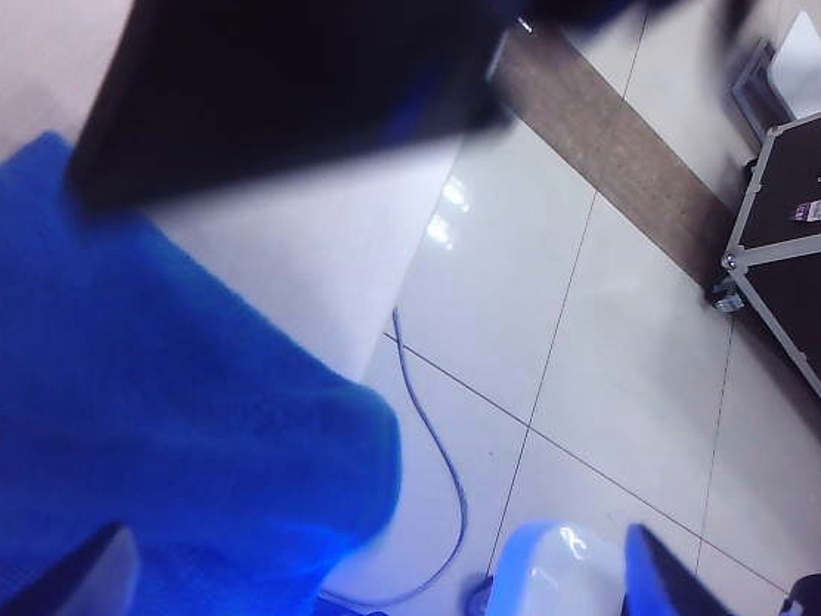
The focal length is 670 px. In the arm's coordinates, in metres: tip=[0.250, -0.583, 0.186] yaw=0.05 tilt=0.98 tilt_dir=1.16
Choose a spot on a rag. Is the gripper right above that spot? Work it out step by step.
Rag: pixel (146, 408)
Spot straight below the gripper: (167, 509)
Gap right in the picture ≈ -0.010 m
Gap up in the picture ≈ 0.027 m
Picture right, in the arm's axes = (cos(yaw), sin(yaw)) = (cos(0.05), sin(0.05)) = (0.999, 0.050)
Picture up, in the arm's axes = (-sin(yaw), cos(yaw)) = (-0.050, 0.999)
Move = gap right * picture right + gap up * picture up = -0.010 * (0.999, 0.050) + 0.027 * (-0.050, 0.999) = (-0.011, 0.026) m
New position = tip + move = (0.250, -0.583) + (-0.011, 0.026) = (0.239, -0.557) m
Distance to move = sqrt((-0.011)^2 + 0.026^2) = 0.028 m
Lined up (within 0.02 m)? 0.028 >= 0.02, so no
